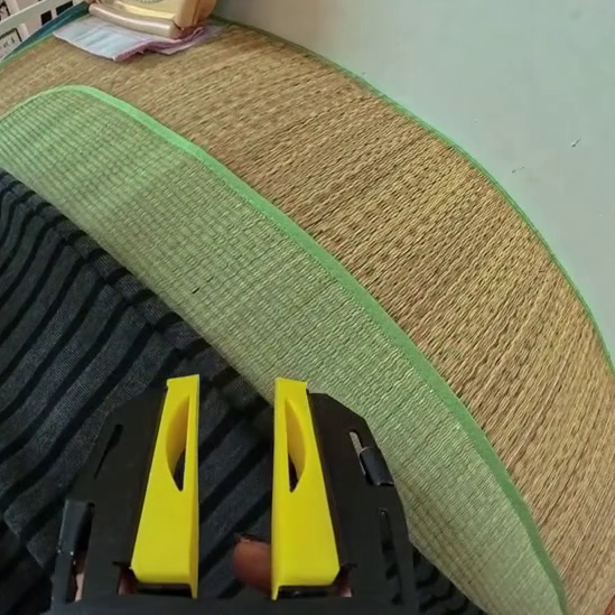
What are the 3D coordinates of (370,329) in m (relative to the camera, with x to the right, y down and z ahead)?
(0.045, 0.015, 0.229)

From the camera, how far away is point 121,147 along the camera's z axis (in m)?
0.252

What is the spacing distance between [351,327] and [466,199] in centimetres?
20.3

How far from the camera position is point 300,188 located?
266 mm

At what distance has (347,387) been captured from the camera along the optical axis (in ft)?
0.689

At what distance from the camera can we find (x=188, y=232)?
22.9cm

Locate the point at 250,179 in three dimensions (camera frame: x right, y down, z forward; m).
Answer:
(-0.044, -0.110, 0.262)

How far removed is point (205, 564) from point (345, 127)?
39.4cm

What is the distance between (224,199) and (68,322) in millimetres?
150

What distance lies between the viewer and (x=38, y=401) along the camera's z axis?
5.92 inches

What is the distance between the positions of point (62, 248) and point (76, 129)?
0.587ft

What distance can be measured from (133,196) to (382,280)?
0.685ft

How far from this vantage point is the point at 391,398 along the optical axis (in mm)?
214

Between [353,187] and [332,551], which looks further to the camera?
[353,187]

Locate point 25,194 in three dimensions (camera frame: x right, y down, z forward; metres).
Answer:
(-0.218, -0.112, 0.188)

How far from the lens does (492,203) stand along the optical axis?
31.8 cm

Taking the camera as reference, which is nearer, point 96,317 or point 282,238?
point 96,317

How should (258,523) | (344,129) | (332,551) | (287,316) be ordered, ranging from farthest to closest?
(344,129) > (287,316) > (258,523) > (332,551)

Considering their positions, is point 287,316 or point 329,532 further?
point 287,316

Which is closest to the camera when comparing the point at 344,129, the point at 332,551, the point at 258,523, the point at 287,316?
the point at 332,551

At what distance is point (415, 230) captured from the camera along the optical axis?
0.901 ft

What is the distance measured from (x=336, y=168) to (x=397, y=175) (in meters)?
0.060

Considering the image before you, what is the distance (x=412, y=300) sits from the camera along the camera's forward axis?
0.813ft
